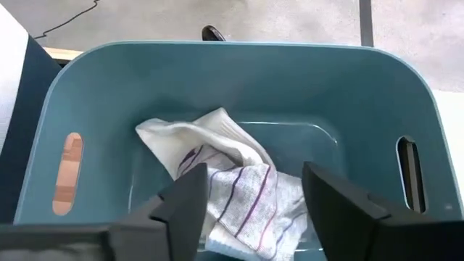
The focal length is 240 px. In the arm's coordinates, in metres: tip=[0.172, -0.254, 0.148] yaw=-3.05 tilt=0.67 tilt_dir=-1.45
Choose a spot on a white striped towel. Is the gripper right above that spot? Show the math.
White striped towel: at (232, 189)
Spot straight below the gripper: (251, 187)
Gap right in the image ≈ -0.017 m
Gap up in the image ≈ -0.001 m
Image right, in the arm's axes = (cos(yaw), sin(yaw)) = (cos(-3.05), sin(-3.05)) = (-0.996, -0.091)
Image up, in the arm's axes = (-sin(yaw), cos(yaw)) = (0.091, -0.996)
Move = gap right · image right + gap up · image up = -0.017 · (-0.996, -0.091) + (-0.001) · (0.091, -0.996) = (0.017, 0.003) m
New position = tip + move = (0.172, -0.254) + (0.017, 0.003) = (0.189, -0.251) m
Length of the move = √(0.017² + 0.003²) = 0.017 m
Lined up (within 0.02 m)? 0.017 < 0.02, so yes
